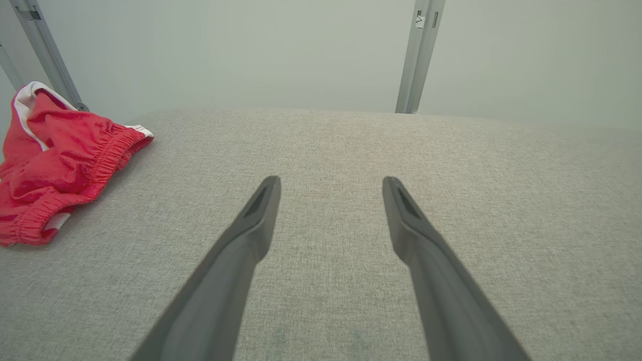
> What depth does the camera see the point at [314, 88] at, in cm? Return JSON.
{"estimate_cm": 68.9}
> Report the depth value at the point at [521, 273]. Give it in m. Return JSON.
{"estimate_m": 0.180}
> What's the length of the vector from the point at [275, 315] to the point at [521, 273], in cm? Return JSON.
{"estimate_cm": 17.3}
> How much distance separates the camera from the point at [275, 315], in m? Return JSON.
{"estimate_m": 0.159}
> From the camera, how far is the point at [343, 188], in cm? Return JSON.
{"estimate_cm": 24.4}
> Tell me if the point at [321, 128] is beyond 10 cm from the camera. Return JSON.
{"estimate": true}
